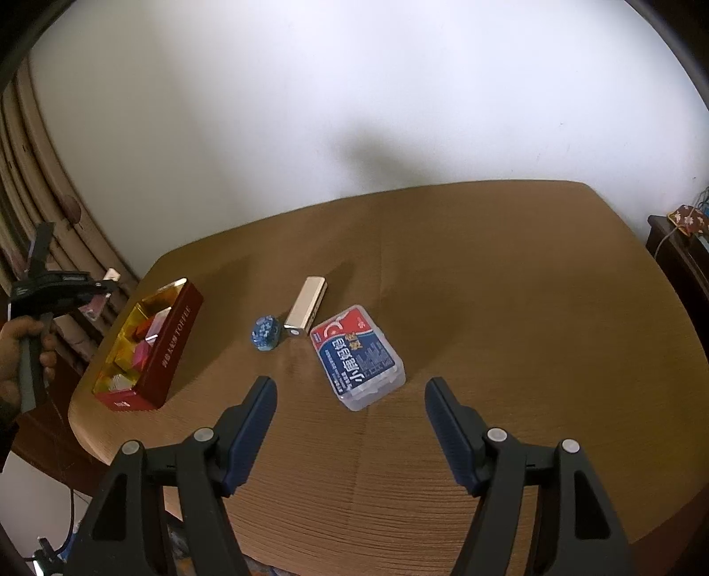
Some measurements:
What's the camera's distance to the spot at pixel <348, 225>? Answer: about 49.5 centimeters
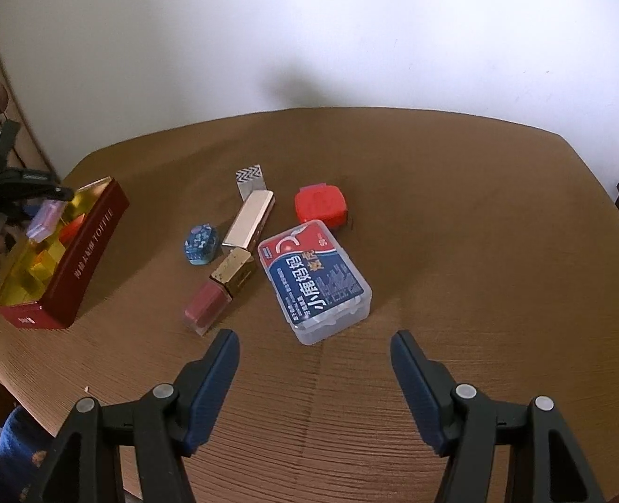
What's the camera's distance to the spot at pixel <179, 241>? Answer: about 32.9 centimeters
